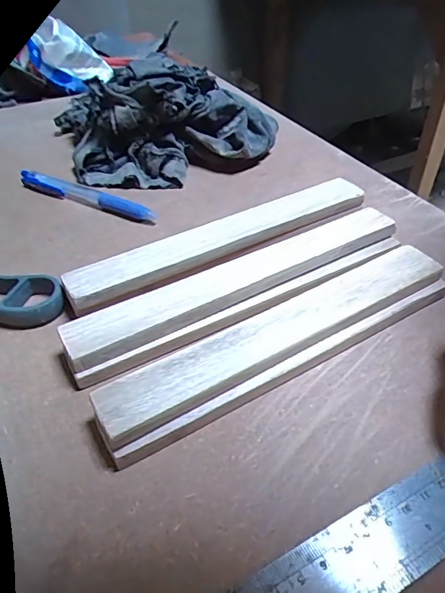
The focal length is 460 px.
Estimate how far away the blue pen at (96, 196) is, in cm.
35.5
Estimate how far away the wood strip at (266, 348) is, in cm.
23.3
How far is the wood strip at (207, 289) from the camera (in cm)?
26.5
